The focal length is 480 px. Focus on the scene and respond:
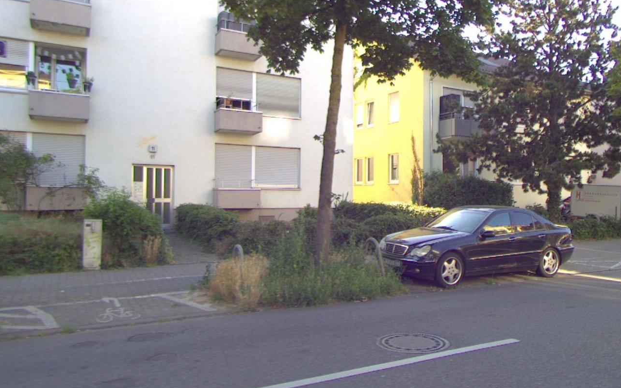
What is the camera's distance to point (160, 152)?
17.5 m

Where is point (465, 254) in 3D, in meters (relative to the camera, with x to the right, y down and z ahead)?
(2.85, 1.06, 8.60)

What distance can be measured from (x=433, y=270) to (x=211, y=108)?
40.6ft

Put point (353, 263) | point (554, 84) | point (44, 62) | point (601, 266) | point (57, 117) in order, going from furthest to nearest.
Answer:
point (44, 62) > point (554, 84) > point (57, 117) > point (601, 266) > point (353, 263)

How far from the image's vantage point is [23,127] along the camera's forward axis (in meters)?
15.8

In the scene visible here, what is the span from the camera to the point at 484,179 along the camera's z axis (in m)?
20.7

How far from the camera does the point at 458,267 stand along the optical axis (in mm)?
8552

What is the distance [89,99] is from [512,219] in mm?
13934

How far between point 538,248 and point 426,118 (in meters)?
14.4

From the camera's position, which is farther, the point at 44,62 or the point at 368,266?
the point at 44,62

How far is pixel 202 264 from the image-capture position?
33.5 ft

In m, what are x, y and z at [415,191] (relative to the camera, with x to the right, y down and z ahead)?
(5.19, -0.14, 23.17)

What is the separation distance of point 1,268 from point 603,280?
36.8ft

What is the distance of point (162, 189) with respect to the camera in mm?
17772

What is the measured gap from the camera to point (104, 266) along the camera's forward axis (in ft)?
31.9

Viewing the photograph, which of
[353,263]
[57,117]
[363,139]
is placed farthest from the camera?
[363,139]

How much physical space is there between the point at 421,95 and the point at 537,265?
14.7 metres

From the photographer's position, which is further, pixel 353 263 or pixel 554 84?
pixel 554 84

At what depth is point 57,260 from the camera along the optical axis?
9685 mm

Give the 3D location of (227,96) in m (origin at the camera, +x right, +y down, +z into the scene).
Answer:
(-3.38, -3.89, 19.99)

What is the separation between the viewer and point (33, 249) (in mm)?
9545

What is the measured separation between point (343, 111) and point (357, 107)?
7606mm

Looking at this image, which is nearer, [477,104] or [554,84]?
[554,84]
